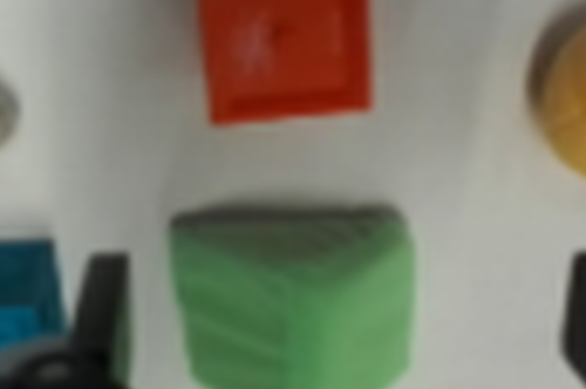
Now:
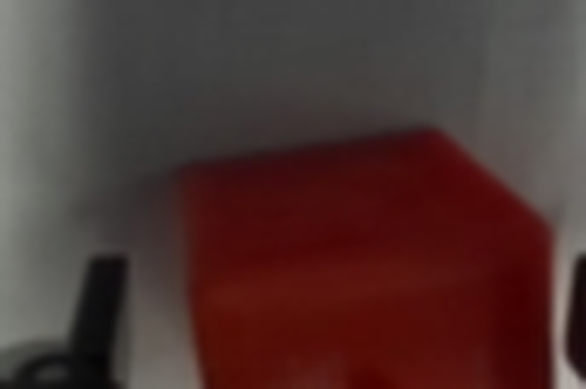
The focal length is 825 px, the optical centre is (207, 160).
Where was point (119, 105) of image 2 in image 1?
out of view
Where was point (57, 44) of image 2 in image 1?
out of view
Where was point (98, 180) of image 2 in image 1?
out of view
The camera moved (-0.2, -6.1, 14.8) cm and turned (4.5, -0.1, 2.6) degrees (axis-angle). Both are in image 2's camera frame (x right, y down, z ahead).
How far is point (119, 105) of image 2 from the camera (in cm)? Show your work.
In image 1: out of view, so can't triangulate
Depth by eye ≈ 16.9 cm
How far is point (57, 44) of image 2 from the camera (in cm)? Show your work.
In image 1: out of view, so can't triangulate
Depth by eye ≈ 16.5 cm
